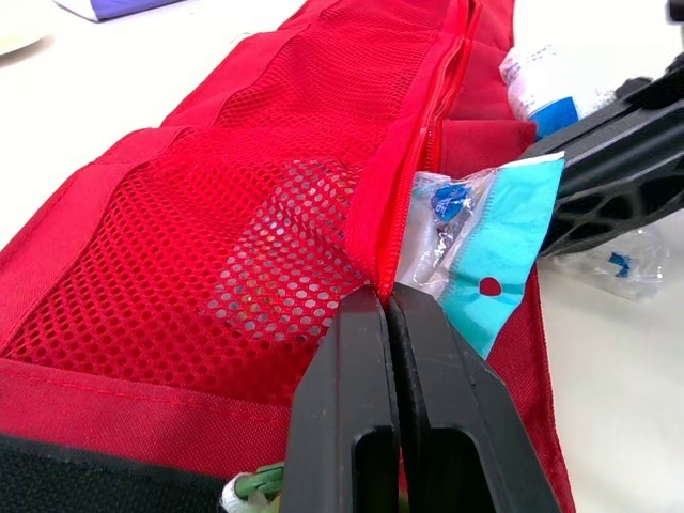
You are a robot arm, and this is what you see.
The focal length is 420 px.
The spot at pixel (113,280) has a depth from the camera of 122 mm.
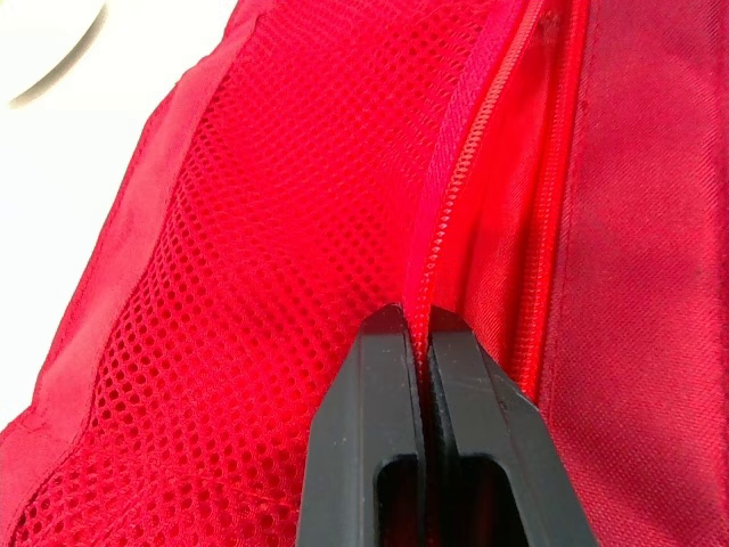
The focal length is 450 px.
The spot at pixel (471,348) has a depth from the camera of 72 mm.
